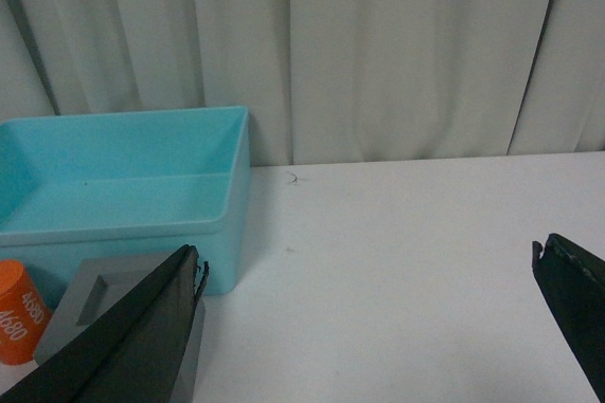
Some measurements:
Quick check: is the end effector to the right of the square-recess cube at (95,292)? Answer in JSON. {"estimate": true}
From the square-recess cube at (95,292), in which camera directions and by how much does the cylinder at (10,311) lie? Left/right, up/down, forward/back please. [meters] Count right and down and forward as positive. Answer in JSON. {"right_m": -0.071, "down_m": 0.017, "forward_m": 0.005}
